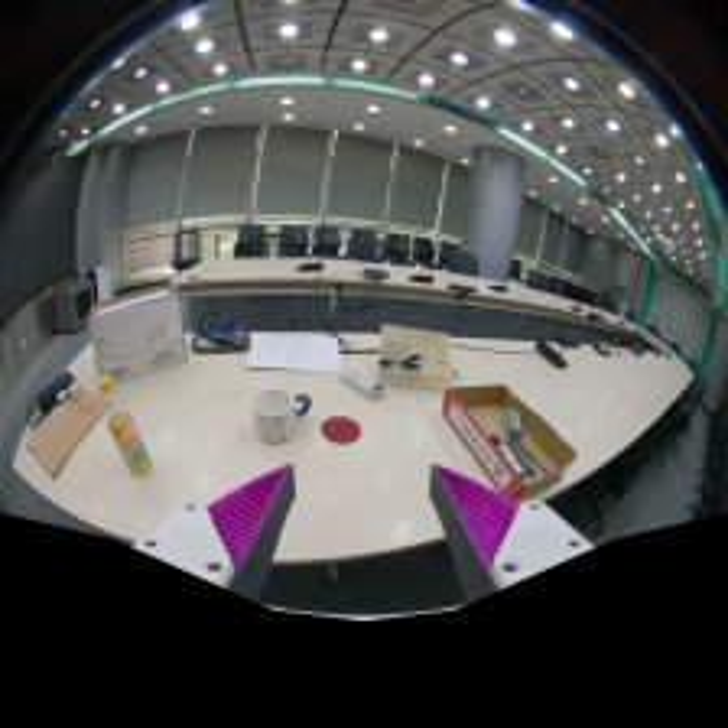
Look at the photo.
(1) what is distance of the cream worktop at x=359, y=472 to the camera
Use feet. Tell me briefly.
Solution: 2ft.
(2) How much distance lies between the red disc at x=342, y=427 and the spot at x=209, y=154, point to point? Use feet. Answer in a sentence.
Solution: I get 18ft.
(3) Determine whether the red disc at x=342, y=427 is positioned at a distance of less than 4ft from the camera.
Solution: Yes
(4) Compute the depth of the spot at x=248, y=193 in camera coordinates. Use feet. Tell me briefly.
Solution: Close to 13ft.
(5) Looking at this photo, what's the depth of the spot at x=459, y=469? Use feet. Answer in a sentence.
Solution: The depth is 2ft.
